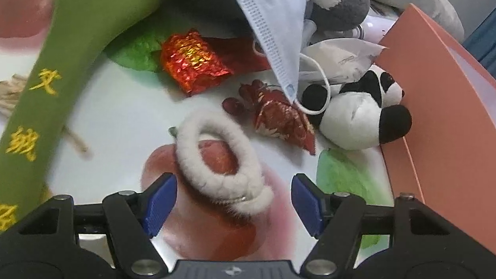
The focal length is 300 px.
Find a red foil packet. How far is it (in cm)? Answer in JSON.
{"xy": [192, 60], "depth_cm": 21.4}
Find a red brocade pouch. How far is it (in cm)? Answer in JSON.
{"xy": [281, 115], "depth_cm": 20.8}
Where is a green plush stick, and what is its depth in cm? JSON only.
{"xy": [50, 84], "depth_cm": 13.4}
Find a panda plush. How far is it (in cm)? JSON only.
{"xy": [358, 115], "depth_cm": 22.9}
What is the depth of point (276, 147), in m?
0.223
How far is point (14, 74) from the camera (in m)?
0.160
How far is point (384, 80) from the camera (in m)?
0.261
